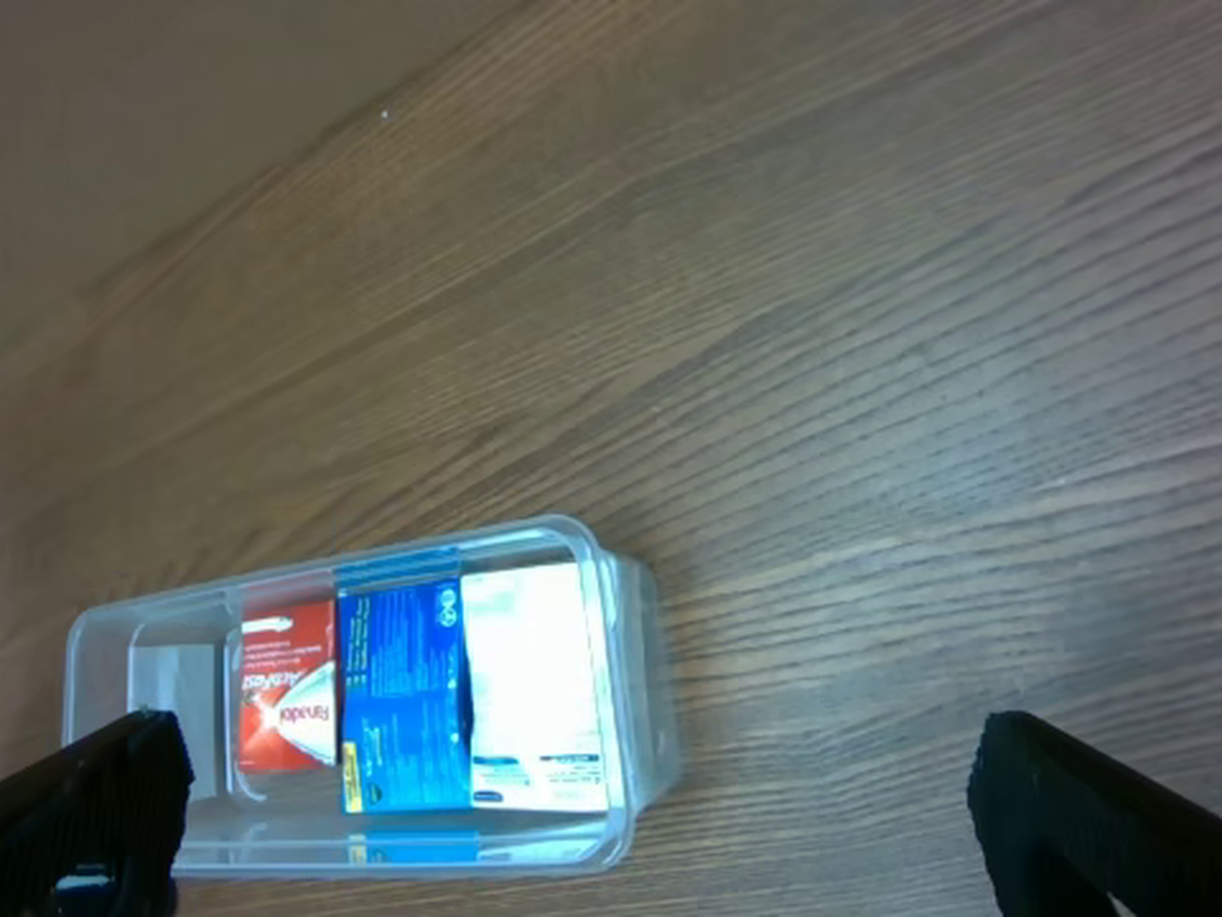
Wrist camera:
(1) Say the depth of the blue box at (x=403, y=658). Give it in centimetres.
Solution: Somewhere near 42.2 centimetres.
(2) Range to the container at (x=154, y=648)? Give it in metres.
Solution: Roughly 0.463 metres from the viewpoint.
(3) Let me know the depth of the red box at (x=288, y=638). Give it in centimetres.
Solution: Around 46.3 centimetres.
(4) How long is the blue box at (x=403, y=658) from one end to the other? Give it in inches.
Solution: Probably 4.3 inches.
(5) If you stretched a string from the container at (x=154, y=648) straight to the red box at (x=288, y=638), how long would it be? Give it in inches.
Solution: It comes to 3.0 inches.
